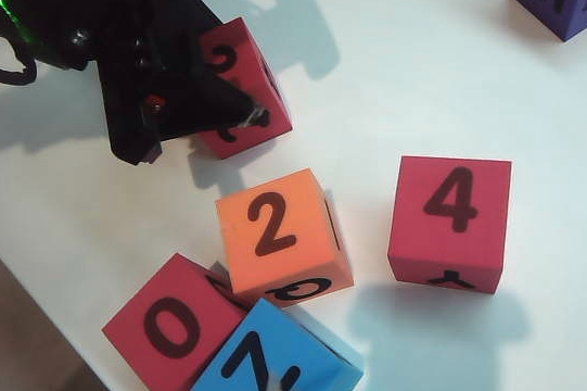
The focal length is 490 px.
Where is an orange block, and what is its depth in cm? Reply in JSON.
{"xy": [283, 246], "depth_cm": 23.1}
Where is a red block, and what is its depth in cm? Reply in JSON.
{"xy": [177, 322], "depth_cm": 23.1}
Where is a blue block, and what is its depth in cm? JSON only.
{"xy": [268, 343], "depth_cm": 21.6}
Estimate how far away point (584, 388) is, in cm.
22.8
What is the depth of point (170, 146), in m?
0.330
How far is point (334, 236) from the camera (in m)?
0.253
